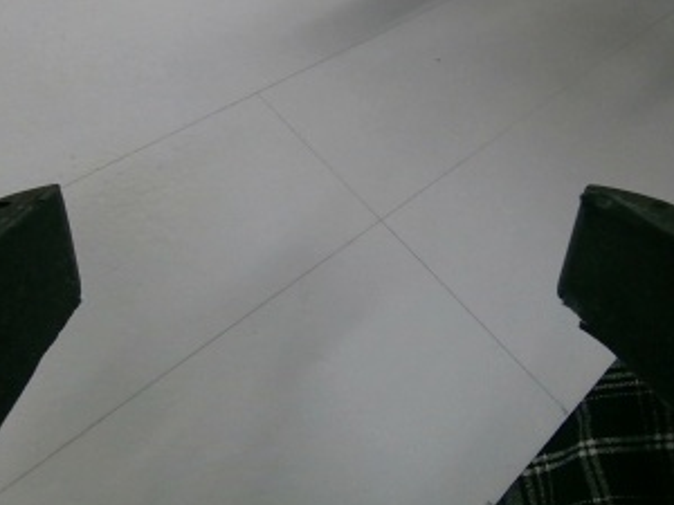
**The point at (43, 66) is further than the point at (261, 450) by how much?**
2.2 in

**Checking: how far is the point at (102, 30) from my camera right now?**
9.5 in

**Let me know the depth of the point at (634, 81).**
12.4 in

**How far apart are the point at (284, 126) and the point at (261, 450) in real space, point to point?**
5.8 in

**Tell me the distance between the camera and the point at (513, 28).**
12.4 in

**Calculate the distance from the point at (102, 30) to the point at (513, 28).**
9.6 in

